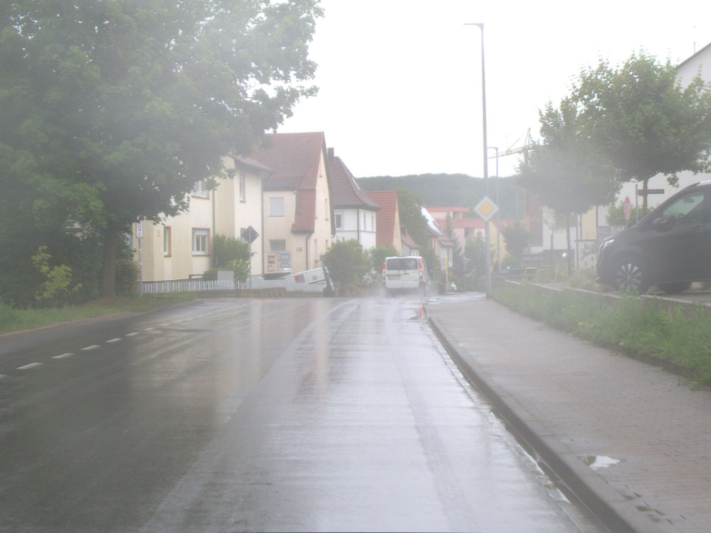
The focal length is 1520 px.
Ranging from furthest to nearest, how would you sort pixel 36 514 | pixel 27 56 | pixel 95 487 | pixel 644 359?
pixel 27 56, pixel 644 359, pixel 95 487, pixel 36 514

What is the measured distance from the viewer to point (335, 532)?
8162 mm

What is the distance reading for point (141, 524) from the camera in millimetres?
8260

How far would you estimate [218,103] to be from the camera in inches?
1599

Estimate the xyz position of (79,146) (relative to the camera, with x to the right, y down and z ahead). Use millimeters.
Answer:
(-7170, -3097, 39478)

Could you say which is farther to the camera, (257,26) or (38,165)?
(257,26)

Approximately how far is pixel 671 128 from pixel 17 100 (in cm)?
1719

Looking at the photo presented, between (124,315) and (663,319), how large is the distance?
54.9 ft

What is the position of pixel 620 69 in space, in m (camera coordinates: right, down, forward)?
(5.33, -3.95, 30.70)

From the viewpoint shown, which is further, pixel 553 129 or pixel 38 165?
pixel 553 129

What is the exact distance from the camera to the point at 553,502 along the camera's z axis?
9.25 m

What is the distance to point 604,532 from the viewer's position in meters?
8.47

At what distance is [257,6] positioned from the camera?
41278 mm

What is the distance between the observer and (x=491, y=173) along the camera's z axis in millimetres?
45247

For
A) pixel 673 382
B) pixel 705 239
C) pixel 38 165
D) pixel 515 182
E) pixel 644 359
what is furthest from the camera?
pixel 515 182

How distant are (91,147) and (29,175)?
3125 millimetres

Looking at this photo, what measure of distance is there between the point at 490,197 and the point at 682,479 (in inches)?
1416

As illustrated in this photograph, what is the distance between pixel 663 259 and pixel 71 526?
19.0 m

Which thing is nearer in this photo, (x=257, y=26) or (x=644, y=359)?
(x=644, y=359)

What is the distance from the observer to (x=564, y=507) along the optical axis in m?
9.20

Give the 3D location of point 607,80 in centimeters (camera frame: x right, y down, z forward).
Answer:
(508, -373, 3071)

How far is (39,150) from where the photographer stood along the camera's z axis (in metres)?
37.7

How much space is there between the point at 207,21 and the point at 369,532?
118ft
